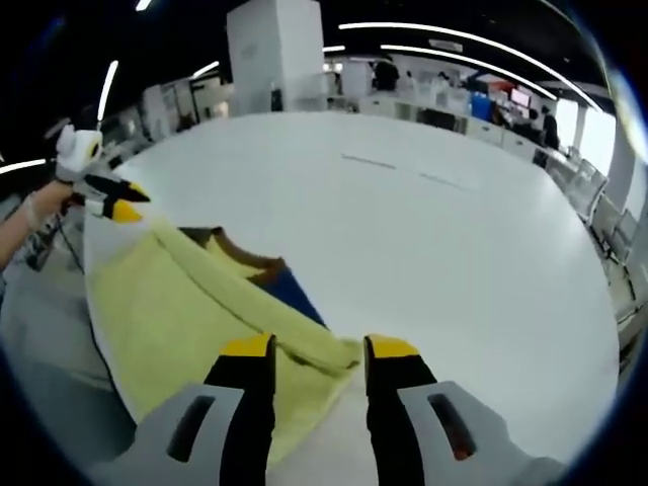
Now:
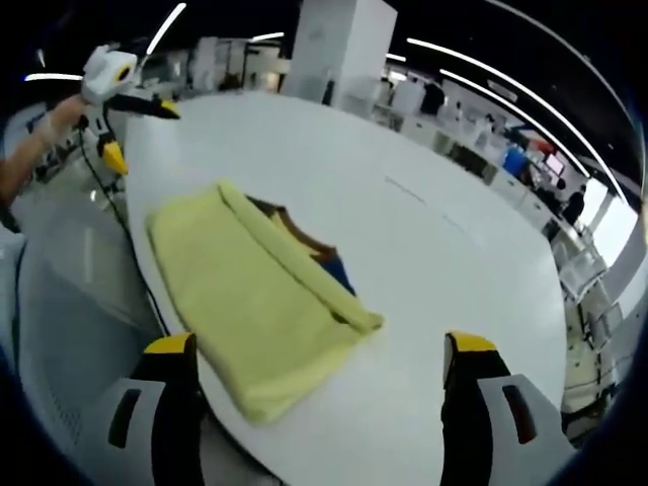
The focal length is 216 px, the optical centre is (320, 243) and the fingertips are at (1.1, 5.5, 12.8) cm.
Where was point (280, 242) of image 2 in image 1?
[213, 272]
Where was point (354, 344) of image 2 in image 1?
[329, 395]
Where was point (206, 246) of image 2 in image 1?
[141, 298]
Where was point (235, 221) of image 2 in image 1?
[169, 260]
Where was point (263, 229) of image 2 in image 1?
[195, 261]
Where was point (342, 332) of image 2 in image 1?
[307, 378]
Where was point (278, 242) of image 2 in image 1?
[211, 272]
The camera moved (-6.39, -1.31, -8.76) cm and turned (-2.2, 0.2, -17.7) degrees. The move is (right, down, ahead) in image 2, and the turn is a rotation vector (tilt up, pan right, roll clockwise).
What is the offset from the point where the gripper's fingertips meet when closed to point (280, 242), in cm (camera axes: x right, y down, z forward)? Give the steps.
In image 1: (213, 272)
Lens distortion: too large to triangulate
Depth by eye ≈ 29.7 cm
Right of the camera = (x − centre x) × depth / focal length = (280 − 320) × 29.7 / 216 = -5.5 cm
Down from the camera = (y − centre y) × depth / focal length = (242 − 243) × 29.7 / 216 = -0.1 cm
Offset = (right, down, depth) − fingertips = (-5.5, -0.1, 29.7) − (1.1, 5.5, 12.8) = (-6.6, -5.6, 16.9) cm
Would the fingertips close on that exact spot? no
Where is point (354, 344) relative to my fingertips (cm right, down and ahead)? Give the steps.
In image 1: (329, 395)
Lens distortion: too large to triangulate
Depth by eye ≈ 21.7 cm
Right of the camera ≈ 3.8 cm
Down from the camera ≈ 11.2 cm
Offset = (right, down, depth) − fingertips = (3.8, 11.2, 21.7) − (1.1, 5.5, 12.8) = (2.7, 5.7, 8.9) cm
Would the fingertips close on that exact spot? no
